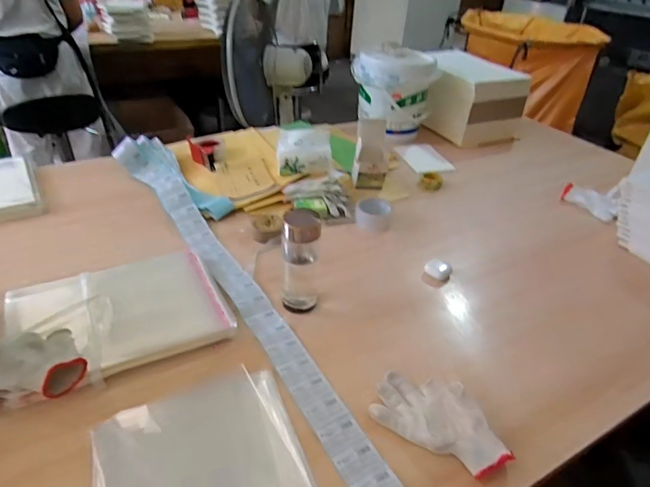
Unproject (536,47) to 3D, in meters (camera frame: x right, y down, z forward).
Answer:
(1.072, -0.994, 2.207)

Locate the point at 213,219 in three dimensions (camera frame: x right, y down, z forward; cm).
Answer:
(-25.9, -5.5, 101.3)

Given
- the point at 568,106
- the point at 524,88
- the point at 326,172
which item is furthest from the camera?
the point at 568,106

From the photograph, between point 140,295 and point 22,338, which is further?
point 140,295

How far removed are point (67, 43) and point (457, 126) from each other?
1.765 m

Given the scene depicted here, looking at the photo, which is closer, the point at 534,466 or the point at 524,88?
the point at 534,466

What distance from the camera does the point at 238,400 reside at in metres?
0.627

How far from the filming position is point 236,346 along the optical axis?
2.297 feet

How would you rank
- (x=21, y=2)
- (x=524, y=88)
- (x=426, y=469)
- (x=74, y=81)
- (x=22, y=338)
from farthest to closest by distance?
(x=74, y=81), (x=21, y=2), (x=524, y=88), (x=22, y=338), (x=426, y=469)

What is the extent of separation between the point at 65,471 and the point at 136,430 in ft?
0.289

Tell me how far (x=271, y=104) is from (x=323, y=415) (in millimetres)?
1225

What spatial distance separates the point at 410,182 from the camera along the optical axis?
1219 millimetres

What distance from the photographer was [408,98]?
1.390 m

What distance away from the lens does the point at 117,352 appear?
663mm

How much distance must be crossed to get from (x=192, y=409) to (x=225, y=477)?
0.112 m

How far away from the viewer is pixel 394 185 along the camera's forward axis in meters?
1.206

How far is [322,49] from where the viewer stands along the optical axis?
2.530 meters

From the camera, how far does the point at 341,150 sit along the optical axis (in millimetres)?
1391

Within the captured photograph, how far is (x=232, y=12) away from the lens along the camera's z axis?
131.3 cm

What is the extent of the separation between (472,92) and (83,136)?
5.738 ft

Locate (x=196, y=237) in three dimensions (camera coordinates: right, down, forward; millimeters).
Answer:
(-285, -14, 963)

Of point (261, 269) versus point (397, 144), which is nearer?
point (261, 269)

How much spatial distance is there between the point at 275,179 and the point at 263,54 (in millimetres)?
566
